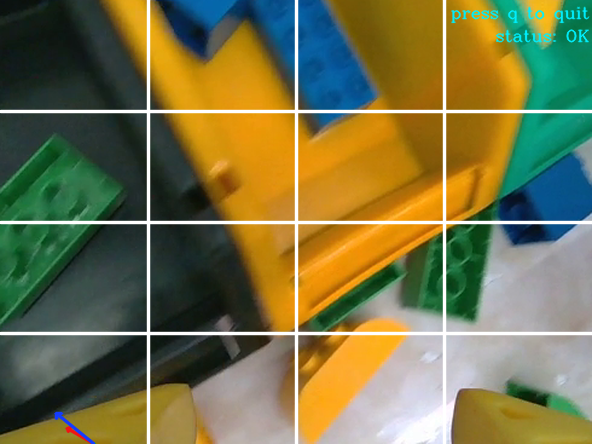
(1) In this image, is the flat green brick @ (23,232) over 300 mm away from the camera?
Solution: No.
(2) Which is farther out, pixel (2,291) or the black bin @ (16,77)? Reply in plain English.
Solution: Probably the black bin @ (16,77).
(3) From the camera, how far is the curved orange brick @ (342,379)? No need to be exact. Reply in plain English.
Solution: Maybe 190 mm.
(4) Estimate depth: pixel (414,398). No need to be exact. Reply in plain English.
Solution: About 230 mm.
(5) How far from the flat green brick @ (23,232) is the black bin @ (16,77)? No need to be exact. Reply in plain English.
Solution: Somewhere around 69 mm.
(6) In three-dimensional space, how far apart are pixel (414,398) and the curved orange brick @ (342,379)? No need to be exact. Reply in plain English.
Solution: Looks like 61 mm.
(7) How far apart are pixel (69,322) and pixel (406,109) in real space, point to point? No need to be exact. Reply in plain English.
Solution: It comes to 176 mm.
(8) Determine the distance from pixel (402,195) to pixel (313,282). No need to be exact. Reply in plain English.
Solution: About 60 mm apart.
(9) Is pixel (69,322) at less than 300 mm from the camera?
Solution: Yes.
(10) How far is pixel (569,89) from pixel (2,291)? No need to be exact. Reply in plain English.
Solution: Around 301 mm.
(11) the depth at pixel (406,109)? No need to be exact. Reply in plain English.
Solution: Somewhere near 228 mm.
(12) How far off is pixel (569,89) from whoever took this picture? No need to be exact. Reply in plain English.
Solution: 271 mm.
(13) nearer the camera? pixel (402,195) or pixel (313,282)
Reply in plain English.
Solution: Looks like pixel (313,282).
